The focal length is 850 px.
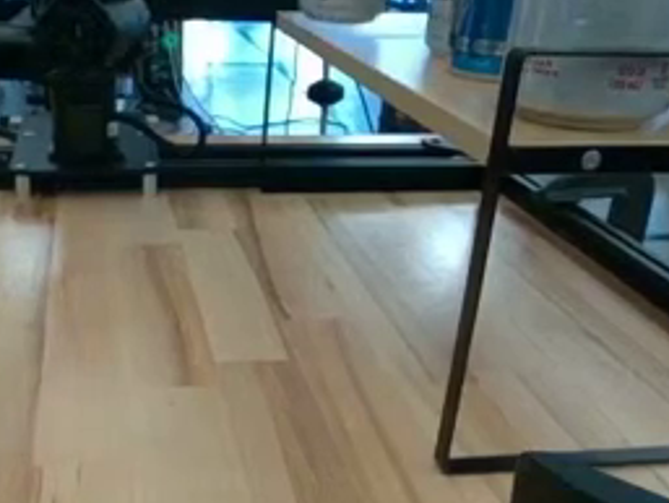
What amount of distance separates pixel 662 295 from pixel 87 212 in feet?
1.390

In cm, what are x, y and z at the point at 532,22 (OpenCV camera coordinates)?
(7.5, -8.9, 36.5)

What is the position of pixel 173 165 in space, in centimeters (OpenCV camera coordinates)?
(-14.4, -7.6, 74.5)

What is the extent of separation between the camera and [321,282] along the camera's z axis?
1.949ft

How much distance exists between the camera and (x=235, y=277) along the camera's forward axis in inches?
22.97

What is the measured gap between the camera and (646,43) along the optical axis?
361mm

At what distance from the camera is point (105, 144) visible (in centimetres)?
72.5

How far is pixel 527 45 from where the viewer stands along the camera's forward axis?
36.7 cm

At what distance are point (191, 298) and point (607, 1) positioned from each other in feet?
0.982

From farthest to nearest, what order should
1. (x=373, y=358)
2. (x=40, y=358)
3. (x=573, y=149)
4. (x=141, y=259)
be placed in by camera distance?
(x=141, y=259) > (x=373, y=358) > (x=40, y=358) > (x=573, y=149)

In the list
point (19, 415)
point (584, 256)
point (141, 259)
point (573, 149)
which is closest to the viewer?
point (573, 149)

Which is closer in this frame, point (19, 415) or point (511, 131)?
point (511, 131)

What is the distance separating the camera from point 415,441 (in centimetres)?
42.9

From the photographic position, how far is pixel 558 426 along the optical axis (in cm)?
46.1

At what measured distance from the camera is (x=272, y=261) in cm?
61.9

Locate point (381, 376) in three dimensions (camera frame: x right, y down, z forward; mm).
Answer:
(25, 71, 486)

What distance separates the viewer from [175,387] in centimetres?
44.6

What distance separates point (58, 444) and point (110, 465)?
31mm

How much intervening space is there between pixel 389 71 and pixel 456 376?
18.0cm

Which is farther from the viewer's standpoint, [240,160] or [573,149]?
[240,160]

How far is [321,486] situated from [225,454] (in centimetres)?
4.9

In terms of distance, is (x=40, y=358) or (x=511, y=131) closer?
(x=511, y=131)

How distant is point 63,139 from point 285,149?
0.672 ft
